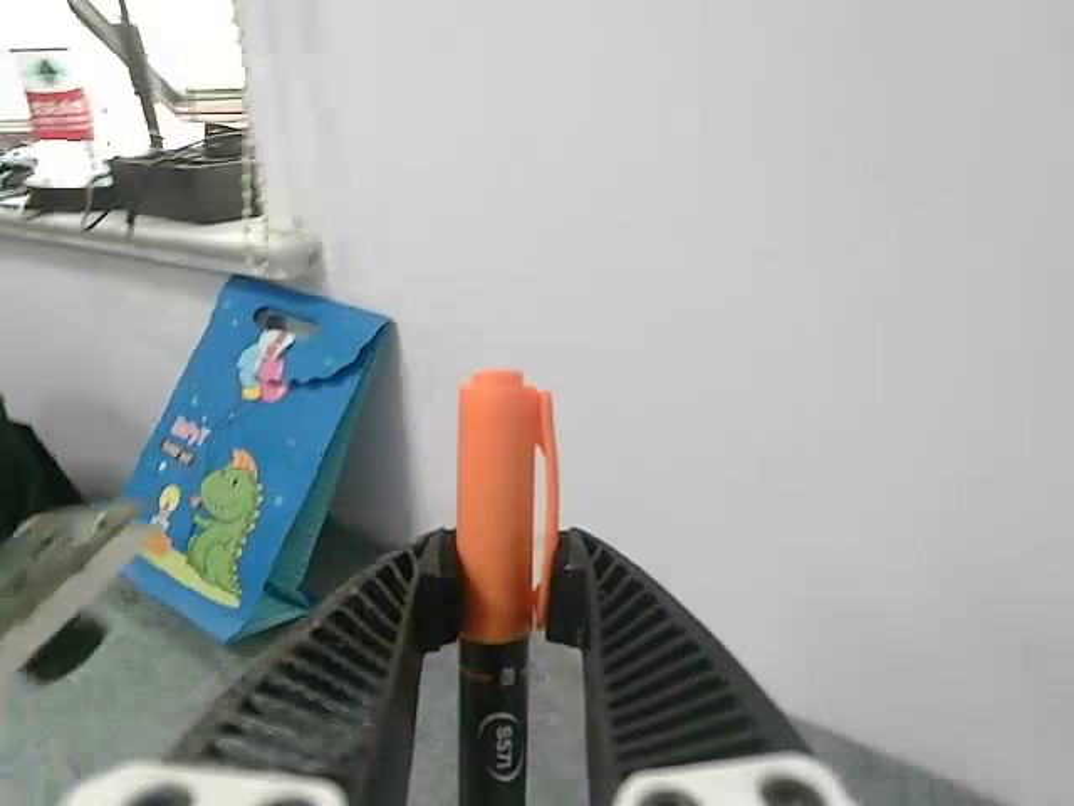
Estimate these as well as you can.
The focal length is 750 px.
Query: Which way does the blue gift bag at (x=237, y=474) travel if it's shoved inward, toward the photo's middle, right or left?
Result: right
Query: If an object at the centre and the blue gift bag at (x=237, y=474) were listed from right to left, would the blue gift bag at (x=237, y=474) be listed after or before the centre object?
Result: after
